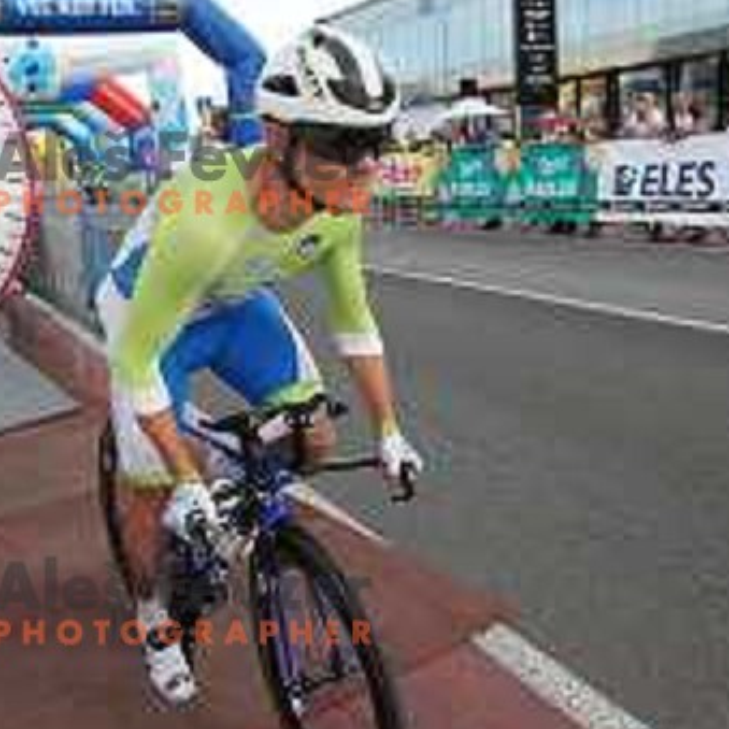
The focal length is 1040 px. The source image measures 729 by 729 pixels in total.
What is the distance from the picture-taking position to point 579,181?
53.4 ft

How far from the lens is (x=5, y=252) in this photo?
901 centimetres

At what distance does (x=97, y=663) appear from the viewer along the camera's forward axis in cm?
350

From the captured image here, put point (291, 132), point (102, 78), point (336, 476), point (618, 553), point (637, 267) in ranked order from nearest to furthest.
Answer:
1. point (291, 132)
2. point (618, 553)
3. point (336, 476)
4. point (637, 267)
5. point (102, 78)

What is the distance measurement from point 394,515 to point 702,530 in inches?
52.5

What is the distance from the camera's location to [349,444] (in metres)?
6.03

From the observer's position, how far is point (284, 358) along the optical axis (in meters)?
3.23

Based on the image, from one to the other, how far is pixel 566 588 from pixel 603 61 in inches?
1215

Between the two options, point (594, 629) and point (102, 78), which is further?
point (102, 78)

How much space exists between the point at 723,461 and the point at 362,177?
3176mm

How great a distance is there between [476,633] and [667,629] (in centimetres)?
64

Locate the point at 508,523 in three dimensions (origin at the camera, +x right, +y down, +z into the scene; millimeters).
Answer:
(626, 693, 4542)

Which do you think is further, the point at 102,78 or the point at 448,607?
the point at 102,78

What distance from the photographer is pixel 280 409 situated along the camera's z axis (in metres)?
2.82

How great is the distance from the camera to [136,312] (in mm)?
2609

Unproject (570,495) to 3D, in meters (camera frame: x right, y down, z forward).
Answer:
(0.95, 0.60, 4.80)

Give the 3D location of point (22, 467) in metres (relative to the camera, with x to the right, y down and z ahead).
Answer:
(-1.88, 0.57, 5.67)

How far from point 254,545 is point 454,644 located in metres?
1.08

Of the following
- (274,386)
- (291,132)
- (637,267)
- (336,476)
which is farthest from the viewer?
(637,267)

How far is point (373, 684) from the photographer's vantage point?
2.45m

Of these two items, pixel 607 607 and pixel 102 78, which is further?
pixel 102 78

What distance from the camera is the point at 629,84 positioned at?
31238 mm

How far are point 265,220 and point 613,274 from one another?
921cm
